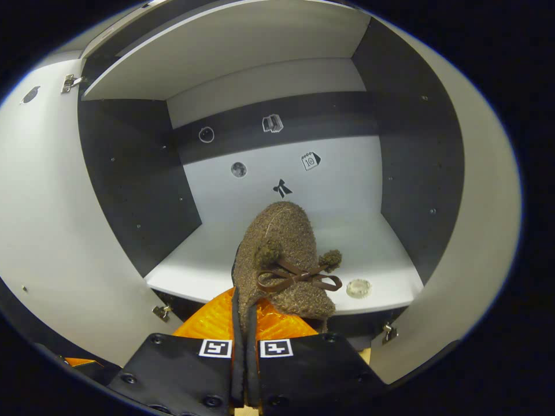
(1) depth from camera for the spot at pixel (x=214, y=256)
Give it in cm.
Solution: 34.7
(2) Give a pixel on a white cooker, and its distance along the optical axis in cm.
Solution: Not in this picture.
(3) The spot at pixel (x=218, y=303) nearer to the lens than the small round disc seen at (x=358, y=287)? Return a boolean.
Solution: True
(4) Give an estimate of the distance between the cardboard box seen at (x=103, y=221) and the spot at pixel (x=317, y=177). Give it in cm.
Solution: Not visible.
